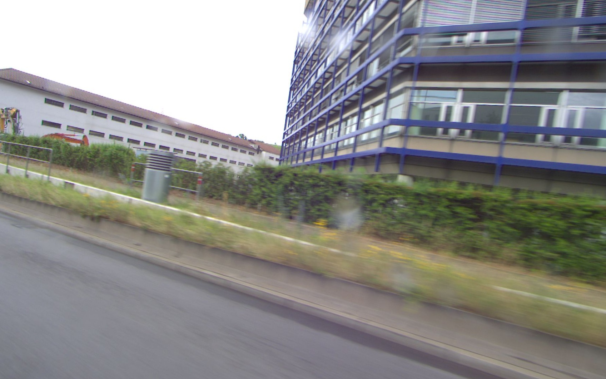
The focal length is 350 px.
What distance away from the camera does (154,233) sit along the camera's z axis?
720 centimetres

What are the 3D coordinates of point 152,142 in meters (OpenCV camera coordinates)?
(-30.66, -9.24, 70.86)

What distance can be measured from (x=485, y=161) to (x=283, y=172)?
7886 millimetres

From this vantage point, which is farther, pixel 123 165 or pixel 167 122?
pixel 167 122

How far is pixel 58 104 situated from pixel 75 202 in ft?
191

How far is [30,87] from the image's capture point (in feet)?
170

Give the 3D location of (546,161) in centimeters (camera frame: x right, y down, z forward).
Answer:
(931, -103, 1389)

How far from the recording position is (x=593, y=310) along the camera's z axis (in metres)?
4.89

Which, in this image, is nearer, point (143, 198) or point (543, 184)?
point (143, 198)

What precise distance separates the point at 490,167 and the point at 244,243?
12.2 metres

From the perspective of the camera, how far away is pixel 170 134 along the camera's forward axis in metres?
75.4

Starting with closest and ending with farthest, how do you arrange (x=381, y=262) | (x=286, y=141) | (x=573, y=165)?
1. (x=381, y=262)
2. (x=573, y=165)
3. (x=286, y=141)

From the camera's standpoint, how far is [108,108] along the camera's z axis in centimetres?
6246

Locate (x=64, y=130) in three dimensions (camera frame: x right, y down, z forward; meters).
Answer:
(-38.83, -9.25, 56.05)

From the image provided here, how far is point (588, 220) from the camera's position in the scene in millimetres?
8906

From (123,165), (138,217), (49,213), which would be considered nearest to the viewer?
(138,217)

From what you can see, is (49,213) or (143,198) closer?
(49,213)

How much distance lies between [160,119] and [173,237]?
2985 inches

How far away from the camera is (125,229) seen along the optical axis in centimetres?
755

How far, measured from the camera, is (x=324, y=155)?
2956 centimetres

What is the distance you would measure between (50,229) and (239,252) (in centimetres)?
526

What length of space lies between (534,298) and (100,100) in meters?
74.1

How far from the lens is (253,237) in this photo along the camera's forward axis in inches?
287
